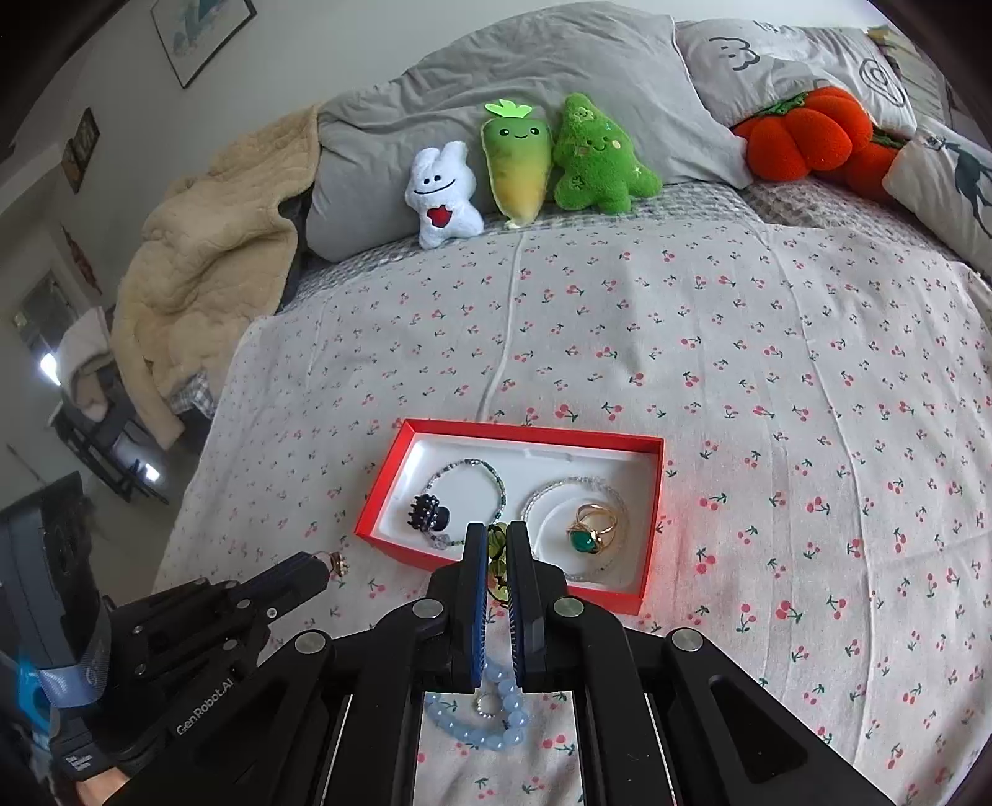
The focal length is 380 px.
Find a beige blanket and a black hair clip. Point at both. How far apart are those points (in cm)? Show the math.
Beige blanket: pixel (208, 270), depth ≈ 67.4 cm
Black hair clip: pixel (428, 516), depth ≈ 22.6 cm
Difference across the image ≈ 81.2 cm
Depth difference = 67.4 - 22.6 = 44.8 cm
Distance = sqrt(difference across the image^2 + depth difference^2) = sqrt(81.2^2 + 44.8^2) = 92.7 cm
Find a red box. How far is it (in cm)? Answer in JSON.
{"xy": [614, 600], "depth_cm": 16.9}
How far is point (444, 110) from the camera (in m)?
0.512
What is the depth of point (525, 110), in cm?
45.4
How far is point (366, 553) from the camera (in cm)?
27.3
